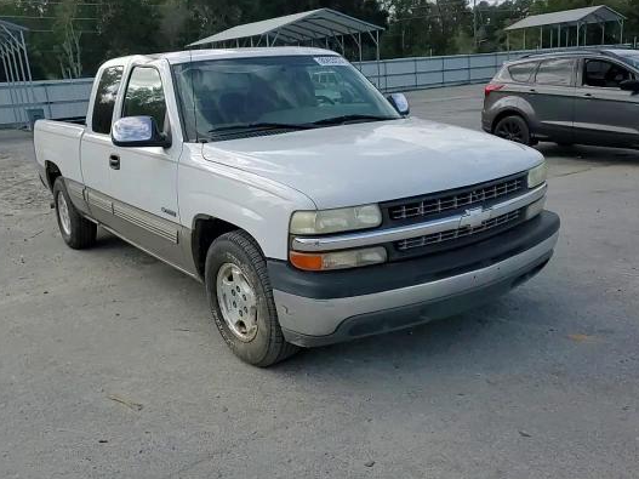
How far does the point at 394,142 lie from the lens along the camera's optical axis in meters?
4.03

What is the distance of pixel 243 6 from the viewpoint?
52.4 m

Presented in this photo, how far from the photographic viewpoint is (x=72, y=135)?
619 cm

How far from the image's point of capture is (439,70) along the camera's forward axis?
3733 centimetres

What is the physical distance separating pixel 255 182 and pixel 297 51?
1.98 meters

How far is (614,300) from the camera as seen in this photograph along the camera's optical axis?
4.67 m

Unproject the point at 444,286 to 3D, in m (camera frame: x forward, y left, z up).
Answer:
(3.49, -0.66, -0.25)

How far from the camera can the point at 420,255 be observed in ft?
11.5

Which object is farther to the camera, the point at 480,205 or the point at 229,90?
the point at 229,90

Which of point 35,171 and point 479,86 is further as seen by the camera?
point 479,86

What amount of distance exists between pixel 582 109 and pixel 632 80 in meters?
0.83

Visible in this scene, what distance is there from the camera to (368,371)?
3.86 m

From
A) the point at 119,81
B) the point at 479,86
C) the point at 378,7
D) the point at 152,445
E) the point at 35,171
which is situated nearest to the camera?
the point at 152,445

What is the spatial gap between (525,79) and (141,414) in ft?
30.8

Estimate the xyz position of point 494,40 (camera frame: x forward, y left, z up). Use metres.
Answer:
(67.55, -17.94, 20.43)

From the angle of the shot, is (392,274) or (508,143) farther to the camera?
(508,143)

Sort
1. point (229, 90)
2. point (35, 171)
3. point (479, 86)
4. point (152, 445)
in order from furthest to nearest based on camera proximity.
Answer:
point (479, 86), point (35, 171), point (229, 90), point (152, 445)

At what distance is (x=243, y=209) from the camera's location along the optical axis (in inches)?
145

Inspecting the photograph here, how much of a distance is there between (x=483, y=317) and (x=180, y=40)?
53726 mm

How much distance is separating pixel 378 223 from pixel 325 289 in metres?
0.43

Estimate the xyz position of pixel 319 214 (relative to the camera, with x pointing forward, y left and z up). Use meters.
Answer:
(3.29, 0.00, 0.13)

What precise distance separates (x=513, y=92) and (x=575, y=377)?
8.39m

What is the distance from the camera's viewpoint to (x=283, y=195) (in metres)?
3.39
